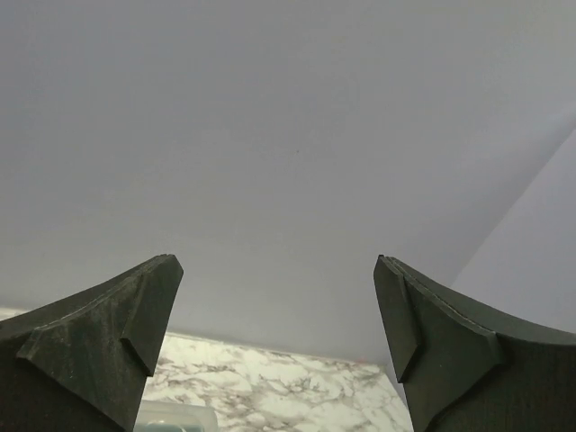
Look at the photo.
Operator: What's the depth of the point at [443, 369] in this frame (inches)? Roughly is fine.
Robot: 4 inches.
Operator: What's the z-distance of the point at [424, 324] from the camera (inches)? Roughly is fine.
Robot: 4 inches.
Operator: Give me the direct distance from the point at [438, 217] to the point at [283, 208]. In inches, please. Roughly is fine.
Robot: 16 inches.
Operator: Tell me how far into the scene the point at [438, 217] sits, measured from the camera. In inches, please. Roughly is fine.
Robot: 34 inches.
Operator: Can you estimate how far the point at [443, 369] is from the point at [359, 202] (inches)? Roughly is fine.
Robot: 27 inches.
Operator: Now determine: the point at [359, 202] or the point at [377, 68], which is farther from the camera?
Robot: The point at [359, 202].
Operator: The point at [283, 208] and the point at [508, 234]: which is further from the camera?
Robot: The point at [508, 234].
